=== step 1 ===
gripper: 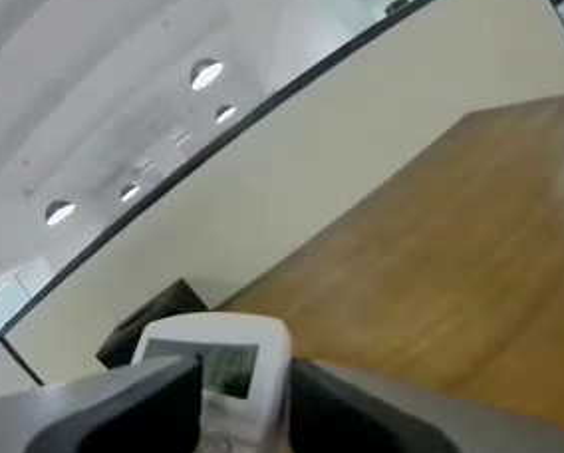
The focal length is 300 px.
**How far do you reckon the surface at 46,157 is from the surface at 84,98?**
115 centimetres

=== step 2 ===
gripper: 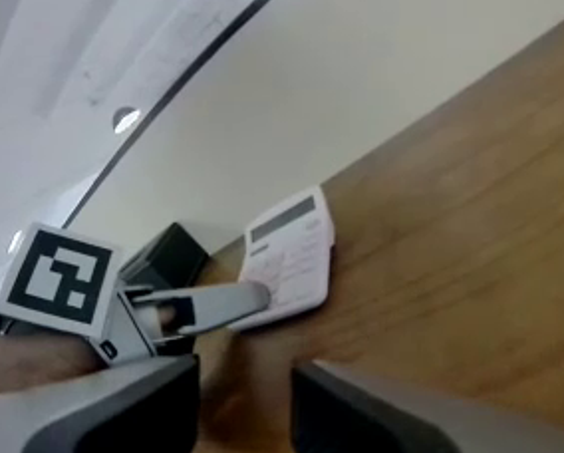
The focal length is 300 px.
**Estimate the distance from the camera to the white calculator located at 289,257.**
31 centimetres

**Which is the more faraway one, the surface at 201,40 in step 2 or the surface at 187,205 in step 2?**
The surface at 201,40 in step 2

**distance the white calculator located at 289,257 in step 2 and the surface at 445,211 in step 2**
15 centimetres

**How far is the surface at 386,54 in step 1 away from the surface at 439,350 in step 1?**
57 centimetres

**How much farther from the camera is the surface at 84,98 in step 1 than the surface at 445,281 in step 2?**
327 centimetres

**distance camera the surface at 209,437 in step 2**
20 centimetres

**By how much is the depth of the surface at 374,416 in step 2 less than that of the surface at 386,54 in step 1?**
49 centimetres

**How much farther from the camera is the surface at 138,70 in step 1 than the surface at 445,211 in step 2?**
347 centimetres

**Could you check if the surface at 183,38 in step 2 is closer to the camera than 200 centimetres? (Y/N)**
N

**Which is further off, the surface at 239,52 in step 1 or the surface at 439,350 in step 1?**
The surface at 239,52 in step 1

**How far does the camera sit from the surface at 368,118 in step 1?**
58 centimetres

